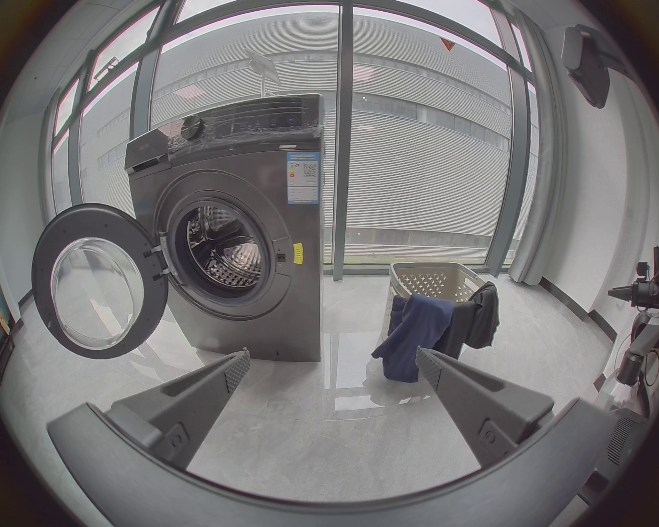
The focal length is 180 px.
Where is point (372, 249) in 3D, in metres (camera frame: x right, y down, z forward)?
(0.320, -0.103, 1.304)

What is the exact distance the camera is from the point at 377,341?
754mm

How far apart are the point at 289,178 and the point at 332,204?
0.76 m

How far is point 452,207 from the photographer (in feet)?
3.82

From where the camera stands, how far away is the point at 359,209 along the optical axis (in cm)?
116.5

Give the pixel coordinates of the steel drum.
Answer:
[222,251]

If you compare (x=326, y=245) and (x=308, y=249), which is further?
(x=326, y=245)

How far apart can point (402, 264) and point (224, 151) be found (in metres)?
0.69

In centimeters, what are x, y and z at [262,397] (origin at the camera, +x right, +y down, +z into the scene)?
(-23.4, 46.9, 51.1)

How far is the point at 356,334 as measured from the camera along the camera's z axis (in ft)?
2.63

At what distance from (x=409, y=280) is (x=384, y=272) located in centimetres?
57.4

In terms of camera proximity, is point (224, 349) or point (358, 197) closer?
point (224, 349)

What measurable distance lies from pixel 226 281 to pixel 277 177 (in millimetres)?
408

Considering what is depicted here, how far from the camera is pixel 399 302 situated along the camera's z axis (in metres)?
0.55

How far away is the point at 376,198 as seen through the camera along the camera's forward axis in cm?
113.5

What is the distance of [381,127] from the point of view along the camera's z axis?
92.2cm

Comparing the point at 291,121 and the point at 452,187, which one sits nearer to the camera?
the point at 291,121

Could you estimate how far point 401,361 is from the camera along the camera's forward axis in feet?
1.65
